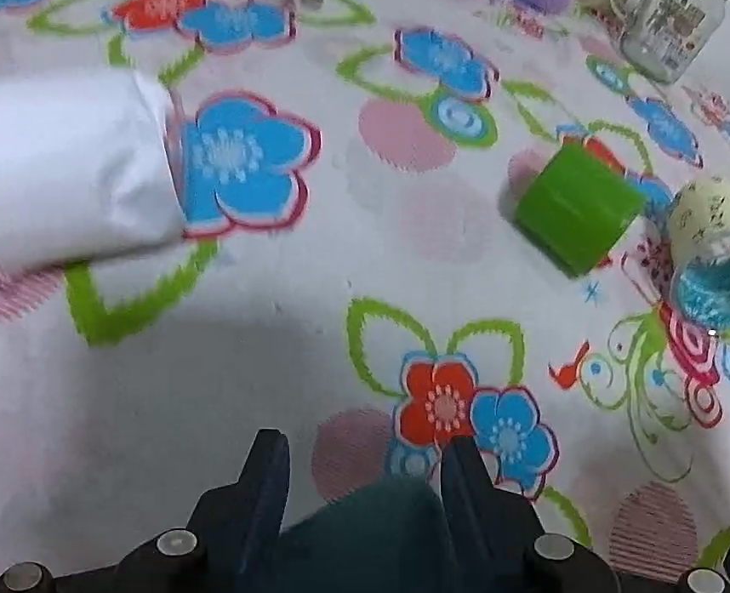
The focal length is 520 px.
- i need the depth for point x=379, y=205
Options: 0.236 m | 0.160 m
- 0.236 m
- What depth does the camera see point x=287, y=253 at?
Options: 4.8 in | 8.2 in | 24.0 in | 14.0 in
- 8.2 in
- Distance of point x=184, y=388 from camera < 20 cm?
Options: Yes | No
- Yes
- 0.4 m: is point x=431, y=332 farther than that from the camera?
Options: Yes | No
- No
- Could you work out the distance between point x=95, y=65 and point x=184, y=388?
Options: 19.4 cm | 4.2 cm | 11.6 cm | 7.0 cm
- 19.4 cm
